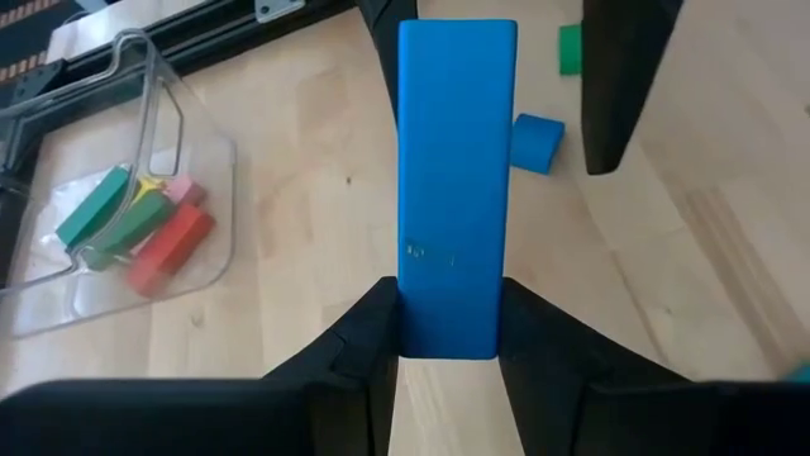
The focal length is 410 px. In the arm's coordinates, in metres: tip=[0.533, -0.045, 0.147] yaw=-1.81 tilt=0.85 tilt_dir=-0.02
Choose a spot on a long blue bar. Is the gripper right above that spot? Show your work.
Long blue bar: pixel (456, 179)
Where the gripper would land: (446, 304)
Error right in the picture ≈ 0.008 m
Error up in the picture ≈ 0.017 m
Picture right, in the arm's axes = (cos(yaw), sin(yaw)) = (cos(-1.81), sin(-1.81)) = (-0.237, -0.972)
Picture up, in the arm's axes = (-sin(yaw), cos(yaw)) = (0.972, -0.237)
Move = error right · picture right + error up · picture up = 0.008 · (-0.237, -0.972) + 0.017 · (0.972, -0.237) = (0.015, -0.012) m
New position = tip + move = (0.533, -0.045) + (0.015, -0.012) = (0.548, -0.057) m
Distance to move = √(0.015² + (-0.012)²) = 0.019 m
Lined up (within 0.02 m)? 0.019 < 0.02, so yes
